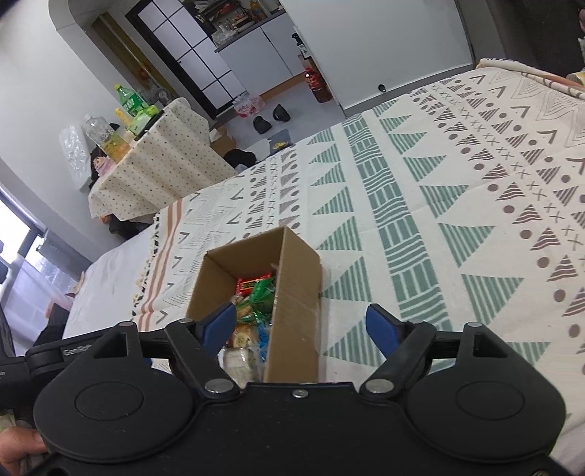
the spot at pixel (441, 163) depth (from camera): 38 cm
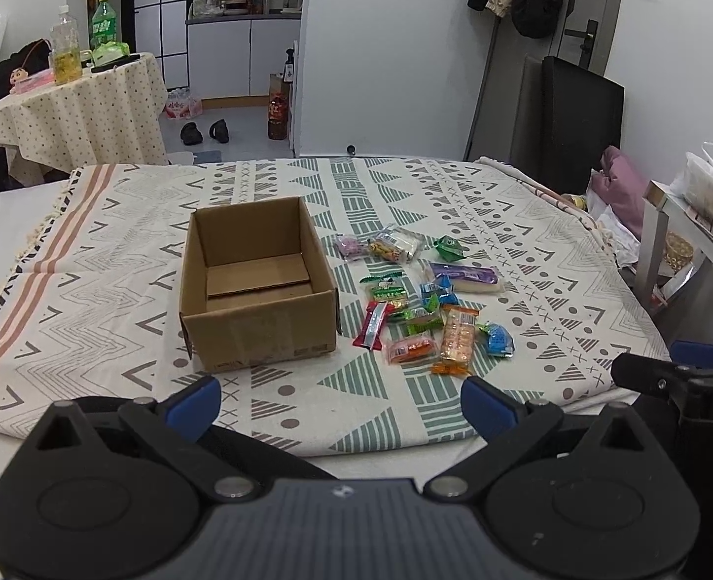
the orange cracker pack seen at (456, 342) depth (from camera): 41 cm
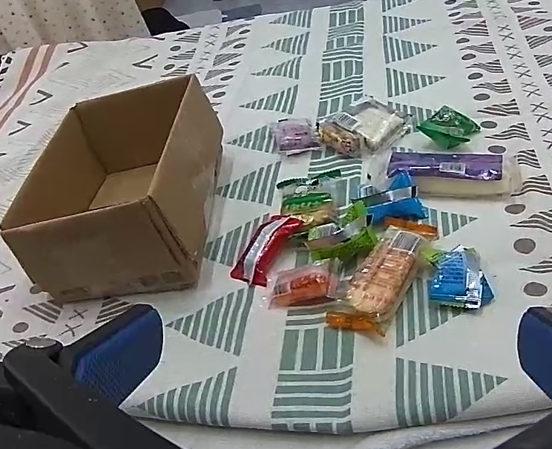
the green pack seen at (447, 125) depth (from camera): 50 cm
